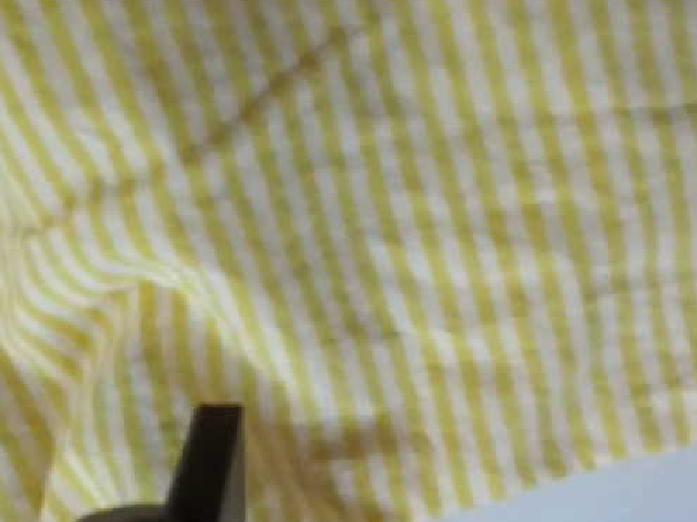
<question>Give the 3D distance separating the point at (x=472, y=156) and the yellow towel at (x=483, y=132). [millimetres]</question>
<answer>About 6 millimetres</answer>
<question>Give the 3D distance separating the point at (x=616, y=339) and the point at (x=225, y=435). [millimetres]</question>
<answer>About 135 millimetres</answer>
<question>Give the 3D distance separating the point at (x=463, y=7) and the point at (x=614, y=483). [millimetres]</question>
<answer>About 137 millimetres</answer>
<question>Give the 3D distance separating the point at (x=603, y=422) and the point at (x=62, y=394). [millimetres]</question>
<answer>About 137 millimetres</answer>
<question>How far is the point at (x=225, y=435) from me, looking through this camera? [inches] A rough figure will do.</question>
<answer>About 6 inches</answer>
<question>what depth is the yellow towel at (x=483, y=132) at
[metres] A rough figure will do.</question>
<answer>About 0.24 metres</answer>
